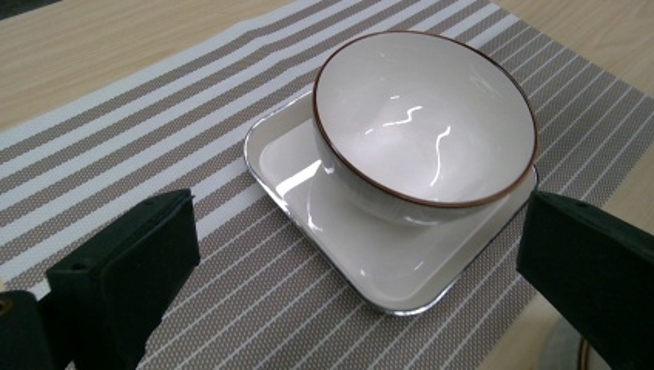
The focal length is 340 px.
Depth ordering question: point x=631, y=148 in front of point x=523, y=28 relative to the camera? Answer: yep
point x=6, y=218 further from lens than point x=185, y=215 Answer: yep
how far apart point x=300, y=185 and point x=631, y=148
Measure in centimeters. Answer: around 25.7 cm
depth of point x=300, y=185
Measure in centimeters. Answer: around 21.9 cm
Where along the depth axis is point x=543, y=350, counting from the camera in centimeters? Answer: around 17.9 cm
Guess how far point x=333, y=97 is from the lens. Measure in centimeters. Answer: around 18.4 cm
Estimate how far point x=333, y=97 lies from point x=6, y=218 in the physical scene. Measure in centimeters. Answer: around 20.6 cm
